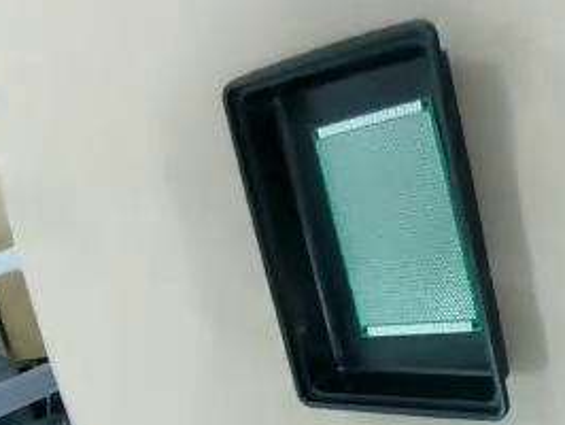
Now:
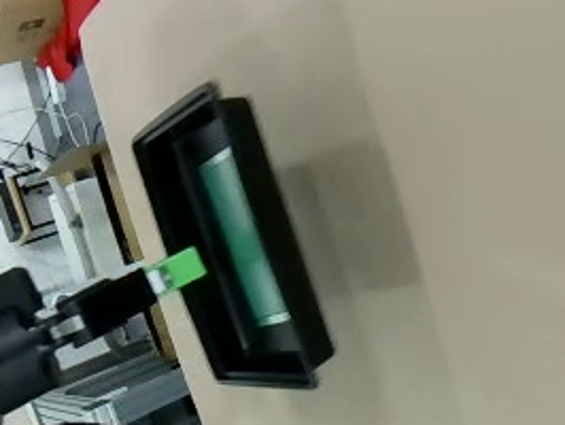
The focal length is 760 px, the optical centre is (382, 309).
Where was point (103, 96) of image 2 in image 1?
out of view
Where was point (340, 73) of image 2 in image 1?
[277, 50]
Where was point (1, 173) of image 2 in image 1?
out of view
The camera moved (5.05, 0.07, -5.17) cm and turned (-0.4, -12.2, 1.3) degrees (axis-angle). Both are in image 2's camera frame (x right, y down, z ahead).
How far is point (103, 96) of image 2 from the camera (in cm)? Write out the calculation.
Same point in image 1: out of view, so can't triangulate
Estimated depth ≈ 71.3 cm
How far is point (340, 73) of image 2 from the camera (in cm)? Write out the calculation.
Same point in image 1: (277, 50)
Lens distortion: too large to triangulate
Estimated depth ≈ 45.9 cm
